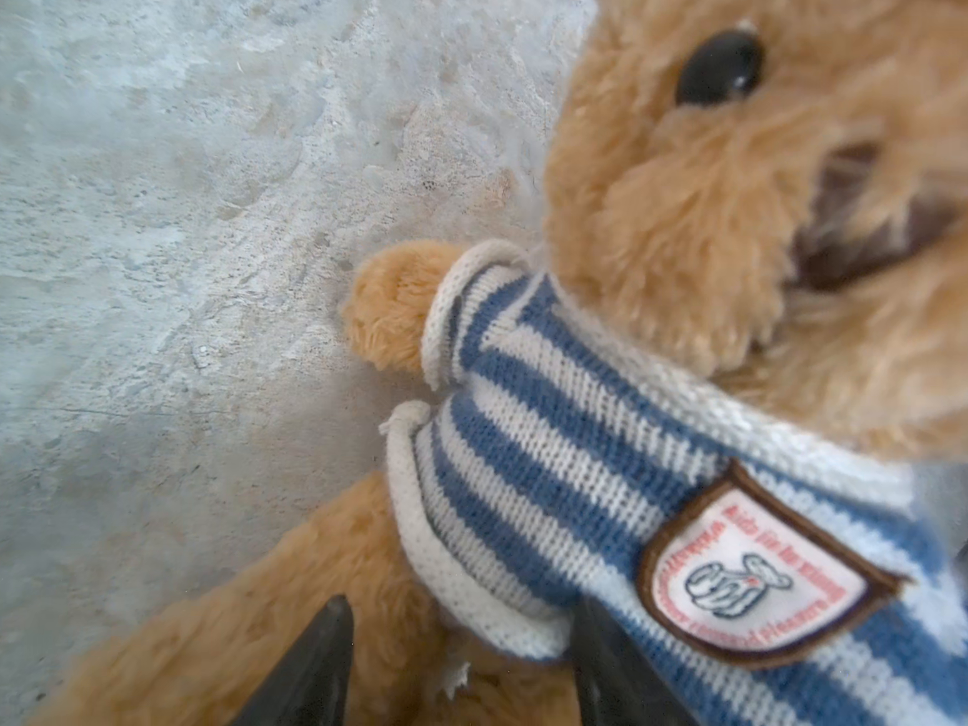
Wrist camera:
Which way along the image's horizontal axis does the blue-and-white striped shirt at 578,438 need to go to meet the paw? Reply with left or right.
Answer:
left
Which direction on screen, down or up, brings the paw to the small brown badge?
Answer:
down
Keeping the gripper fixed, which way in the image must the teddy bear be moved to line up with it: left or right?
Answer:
left
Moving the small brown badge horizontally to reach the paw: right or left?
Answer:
left
